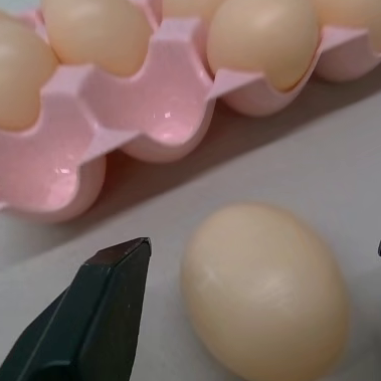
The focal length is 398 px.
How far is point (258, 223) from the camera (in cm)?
9.5
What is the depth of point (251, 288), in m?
0.09
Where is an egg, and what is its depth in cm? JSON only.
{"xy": [265, 295], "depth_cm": 8.4}
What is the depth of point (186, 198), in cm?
14.9
